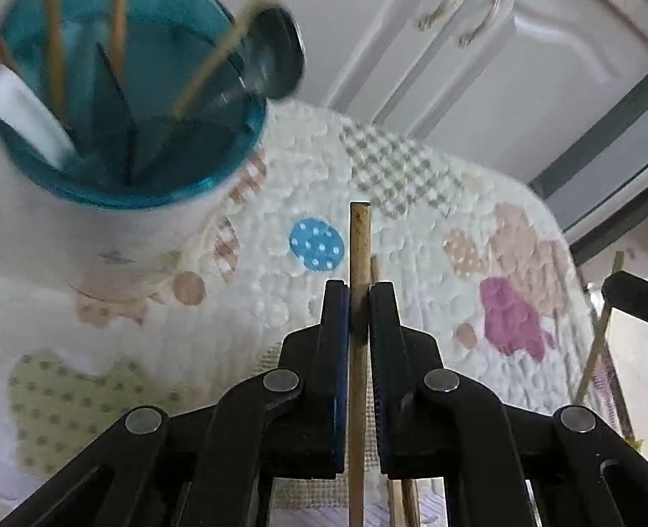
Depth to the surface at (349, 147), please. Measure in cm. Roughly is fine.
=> It's 36cm away.
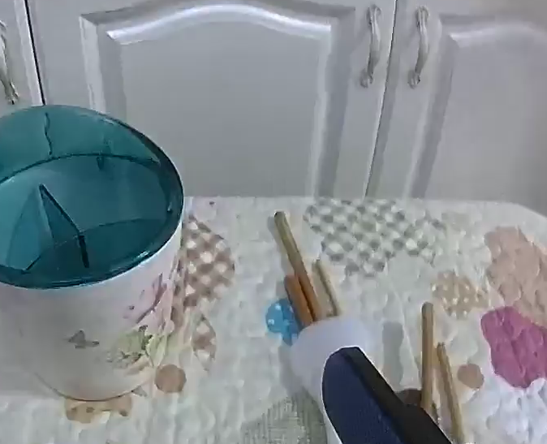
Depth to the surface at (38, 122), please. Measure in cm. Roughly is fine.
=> It's 26cm away.
